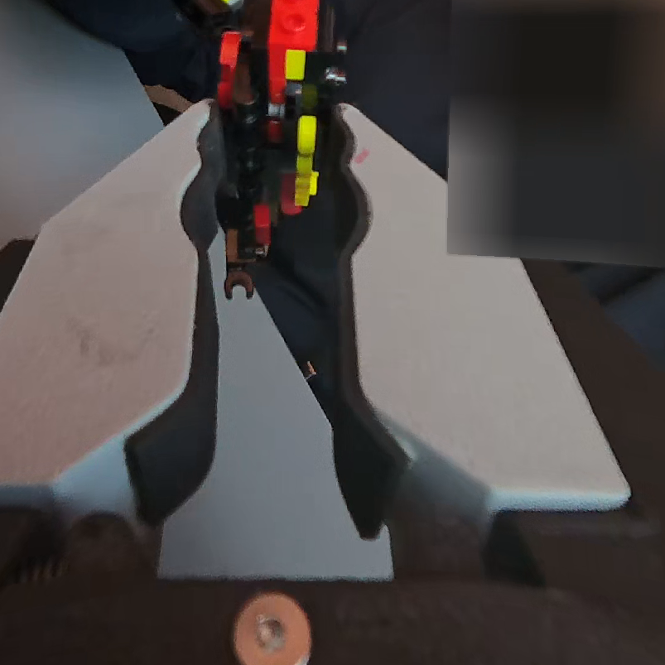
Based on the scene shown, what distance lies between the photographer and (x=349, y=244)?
3.99 inches

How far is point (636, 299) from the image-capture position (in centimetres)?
35.3

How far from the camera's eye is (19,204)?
21.4 centimetres

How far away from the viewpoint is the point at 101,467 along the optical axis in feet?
0.227

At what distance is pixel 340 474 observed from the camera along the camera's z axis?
265mm

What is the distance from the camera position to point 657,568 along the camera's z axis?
0.220 ft

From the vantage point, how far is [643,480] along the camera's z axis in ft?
0.238

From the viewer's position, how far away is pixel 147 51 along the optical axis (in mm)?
396
